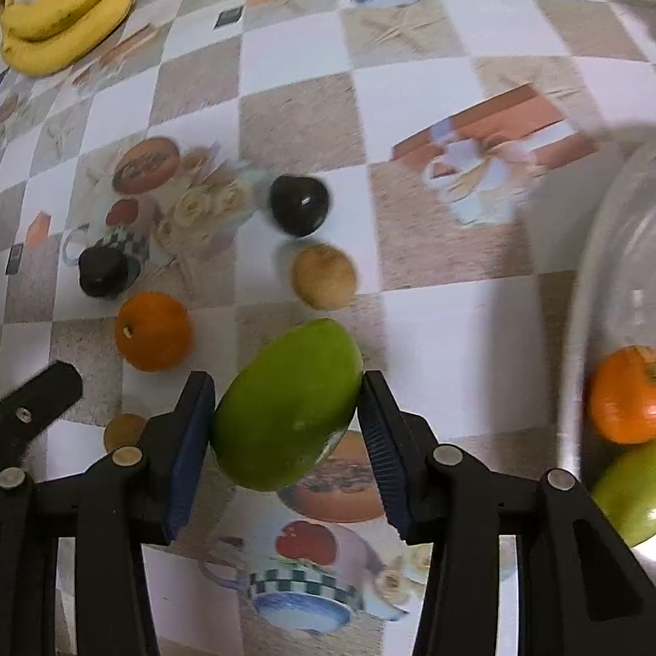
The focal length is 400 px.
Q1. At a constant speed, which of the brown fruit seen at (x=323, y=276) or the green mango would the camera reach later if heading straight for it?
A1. the brown fruit

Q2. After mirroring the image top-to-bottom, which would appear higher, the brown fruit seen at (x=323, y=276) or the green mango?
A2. the green mango

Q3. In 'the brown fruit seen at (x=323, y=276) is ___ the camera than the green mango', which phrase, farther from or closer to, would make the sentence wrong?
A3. closer to

